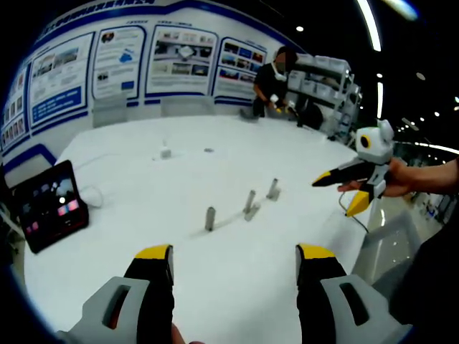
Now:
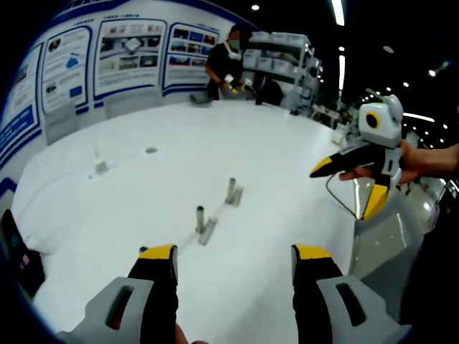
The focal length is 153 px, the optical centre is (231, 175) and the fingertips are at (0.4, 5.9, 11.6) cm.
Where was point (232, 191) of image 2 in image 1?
[272, 189]
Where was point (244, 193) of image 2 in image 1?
[281, 194]
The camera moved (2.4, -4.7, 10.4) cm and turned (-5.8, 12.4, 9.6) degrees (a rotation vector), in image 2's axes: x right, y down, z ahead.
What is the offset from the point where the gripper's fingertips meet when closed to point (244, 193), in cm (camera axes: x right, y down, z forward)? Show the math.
In image 1: (281, 194)
Lens distortion: small
With the camera's turn undone = (281, 194) rotated by (5.8, -12.4, -9.6) degrees = (247, 172)
Parallax in y = 172 − 193 = -21 px
Pixels from centre = 172 − 175 = -3 px
Depth = (focal length × move down − pixels from centre × move ahead) ÷ parallax = (153 × (-4.7) − (-3) × 10.4) ÷ (-21) = (-719.1 − (-31.2)) ÷ (-21) = -687.9 ÷ (-21) = 32.8 cm
Right of the camera ≈ 2.7 cm
Down from the camera ≈ 4.0 cm
Offset = (right, down, depth) − fingertips = (2.7, 4.0, 32.8) − (0.4, 5.9, 11.6) = (2.3, -1.9, 21.2) cm
Between the fingers? no
